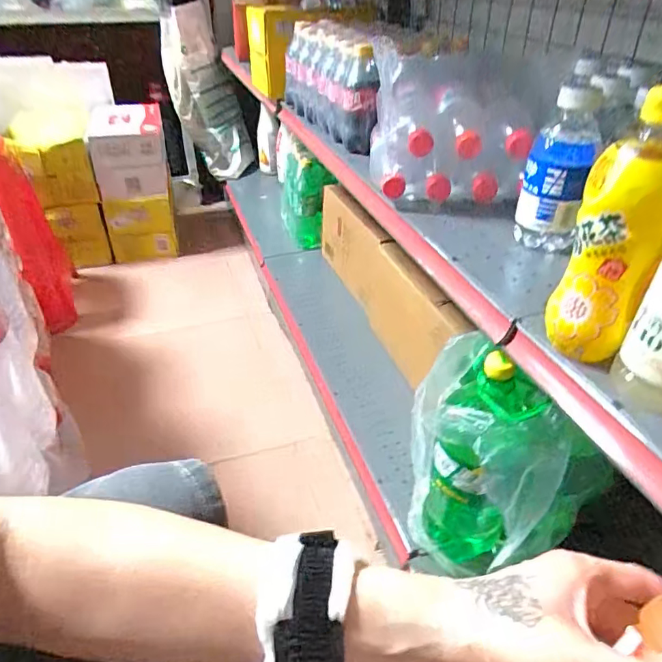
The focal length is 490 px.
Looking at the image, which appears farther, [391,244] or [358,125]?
[391,244]

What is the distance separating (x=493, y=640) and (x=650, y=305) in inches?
10.21

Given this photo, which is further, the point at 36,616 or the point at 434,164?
the point at 434,164

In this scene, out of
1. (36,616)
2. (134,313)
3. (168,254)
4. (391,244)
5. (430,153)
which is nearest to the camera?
(36,616)

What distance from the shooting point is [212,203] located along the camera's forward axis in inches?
78.03

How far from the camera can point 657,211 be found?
0.334 metres

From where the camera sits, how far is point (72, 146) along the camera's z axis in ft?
4.835

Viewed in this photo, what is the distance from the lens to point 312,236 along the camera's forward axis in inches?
54.63

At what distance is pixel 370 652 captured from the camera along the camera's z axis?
0.253 metres

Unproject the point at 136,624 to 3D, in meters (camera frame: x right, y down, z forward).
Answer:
(-0.101, 0.152, 0.256)

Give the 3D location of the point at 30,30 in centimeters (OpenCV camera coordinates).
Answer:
(-96.0, -96.0, 158.0)

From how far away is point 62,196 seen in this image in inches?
57.88

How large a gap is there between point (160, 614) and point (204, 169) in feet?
6.369

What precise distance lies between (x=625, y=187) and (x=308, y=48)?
2.988 ft

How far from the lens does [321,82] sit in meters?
0.995

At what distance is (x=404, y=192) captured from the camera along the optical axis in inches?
26.73

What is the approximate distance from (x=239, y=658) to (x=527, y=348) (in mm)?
350

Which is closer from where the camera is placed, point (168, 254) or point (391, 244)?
point (391, 244)

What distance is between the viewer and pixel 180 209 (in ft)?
6.920

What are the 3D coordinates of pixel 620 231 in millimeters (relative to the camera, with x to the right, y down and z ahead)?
(204, -70, 348)

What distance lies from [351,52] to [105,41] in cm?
133.4

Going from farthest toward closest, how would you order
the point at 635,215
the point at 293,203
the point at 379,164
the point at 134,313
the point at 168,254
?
1. the point at 168,254
2. the point at 134,313
3. the point at 293,203
4. the point at 379,164
5. the point at 635,215

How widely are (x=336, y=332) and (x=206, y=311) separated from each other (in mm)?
433
